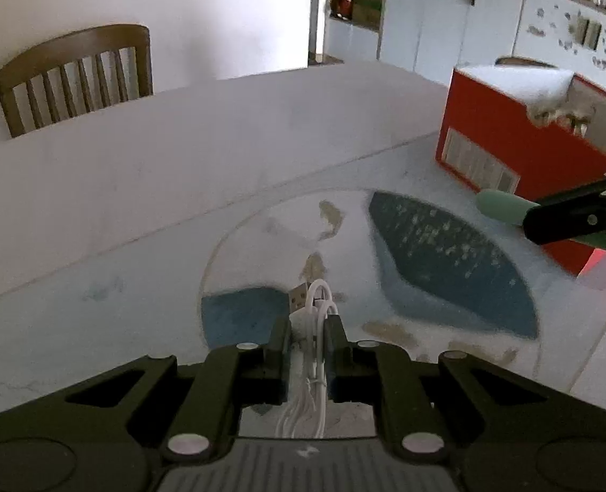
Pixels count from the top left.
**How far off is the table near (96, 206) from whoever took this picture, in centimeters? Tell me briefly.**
33.1 cm or so.

